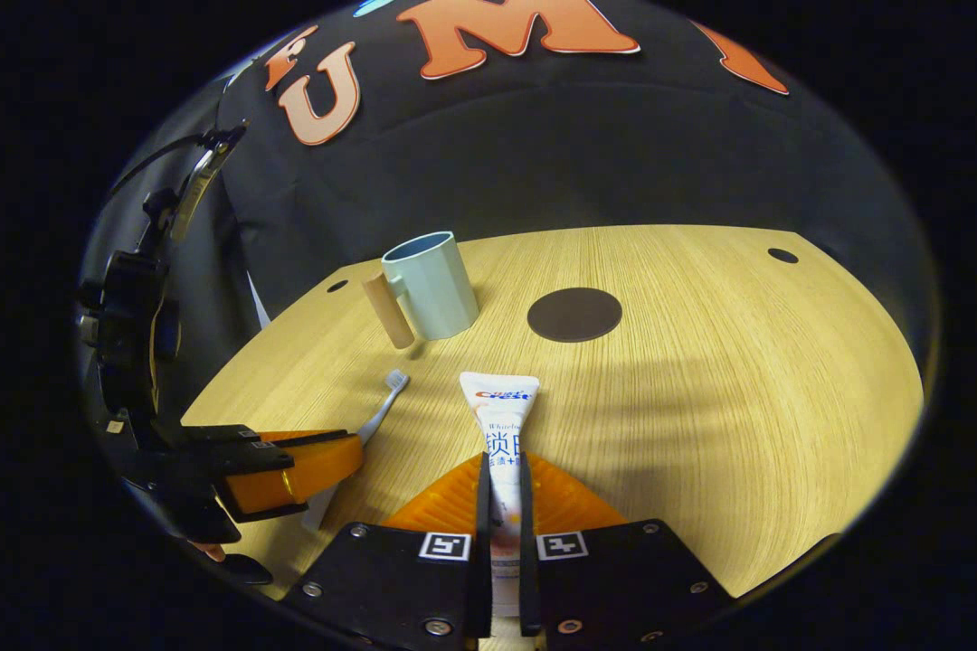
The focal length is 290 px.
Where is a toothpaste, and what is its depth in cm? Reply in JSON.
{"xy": [502, 425], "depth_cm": 14.6}
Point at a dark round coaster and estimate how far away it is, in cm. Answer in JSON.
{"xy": [574, 314], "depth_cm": 26.7}
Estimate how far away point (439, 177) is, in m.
0.460
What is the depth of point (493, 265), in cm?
41.8
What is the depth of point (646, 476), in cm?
12.7
